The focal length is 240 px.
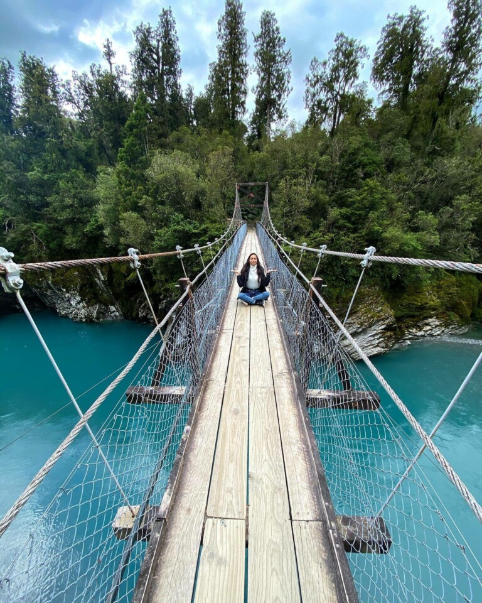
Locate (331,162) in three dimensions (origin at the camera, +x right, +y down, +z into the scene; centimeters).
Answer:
(282, -435, 764)

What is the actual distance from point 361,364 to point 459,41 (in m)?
12.5

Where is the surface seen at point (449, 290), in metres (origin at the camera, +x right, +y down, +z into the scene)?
(5.72, -0.30, 6.70)

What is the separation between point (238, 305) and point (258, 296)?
0.26m

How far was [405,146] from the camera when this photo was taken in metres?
8.35

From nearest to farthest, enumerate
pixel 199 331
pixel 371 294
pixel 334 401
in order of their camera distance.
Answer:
pixel 334 401 < pixel 199 331 < pixel 371 294

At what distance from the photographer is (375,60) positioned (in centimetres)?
1033

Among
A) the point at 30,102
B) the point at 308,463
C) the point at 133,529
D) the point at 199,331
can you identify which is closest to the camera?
the point at 133,529

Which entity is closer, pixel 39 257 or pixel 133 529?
pixel 133 529

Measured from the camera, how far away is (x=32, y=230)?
31.1 feet

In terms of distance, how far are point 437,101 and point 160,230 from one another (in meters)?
11.8

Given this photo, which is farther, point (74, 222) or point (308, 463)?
point (74, 222)

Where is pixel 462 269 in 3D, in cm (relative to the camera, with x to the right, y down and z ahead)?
(82, -12, 91)

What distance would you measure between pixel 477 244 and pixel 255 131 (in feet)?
42.6

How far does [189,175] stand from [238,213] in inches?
178

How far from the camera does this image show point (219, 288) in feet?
9.53

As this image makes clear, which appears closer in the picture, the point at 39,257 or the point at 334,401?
the point at 334,401

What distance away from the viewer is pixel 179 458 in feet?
3.65

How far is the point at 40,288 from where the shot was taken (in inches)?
367

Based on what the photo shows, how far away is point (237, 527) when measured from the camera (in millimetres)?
945

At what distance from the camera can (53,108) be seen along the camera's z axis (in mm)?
11398

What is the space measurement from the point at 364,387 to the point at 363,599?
357cm

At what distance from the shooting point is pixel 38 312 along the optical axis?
975cm
